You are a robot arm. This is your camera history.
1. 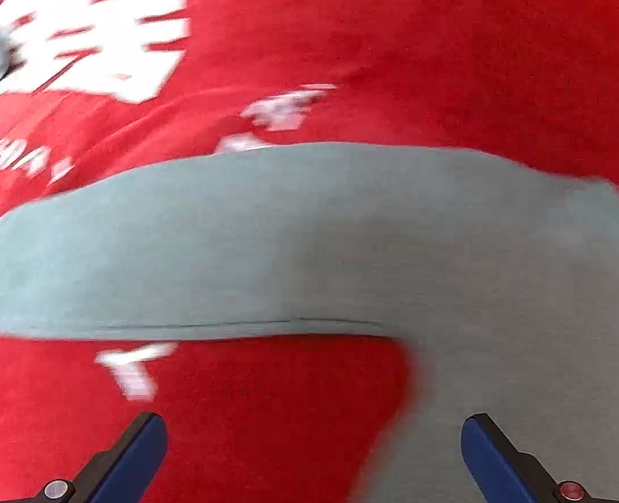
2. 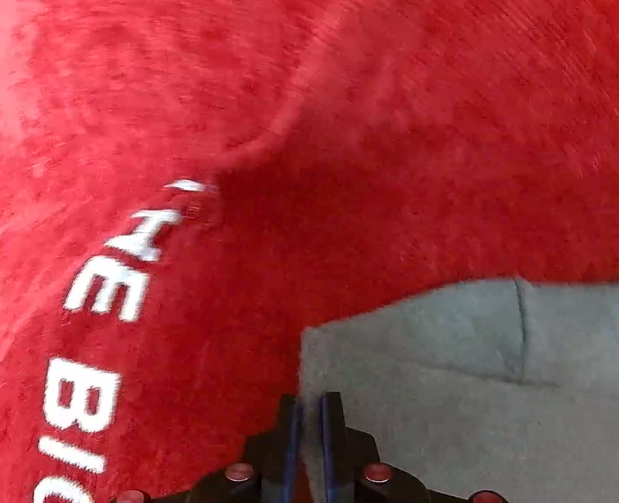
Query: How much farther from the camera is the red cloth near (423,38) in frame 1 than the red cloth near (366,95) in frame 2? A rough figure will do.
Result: 10 cm
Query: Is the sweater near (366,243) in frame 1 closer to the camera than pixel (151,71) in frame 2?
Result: no
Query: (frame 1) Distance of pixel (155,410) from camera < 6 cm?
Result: no
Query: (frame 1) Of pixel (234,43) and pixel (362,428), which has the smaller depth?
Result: pixel (362,428)
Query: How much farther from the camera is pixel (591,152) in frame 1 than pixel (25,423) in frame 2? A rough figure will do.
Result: 12 cm
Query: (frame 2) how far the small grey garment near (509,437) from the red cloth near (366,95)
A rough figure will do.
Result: ~14 cm
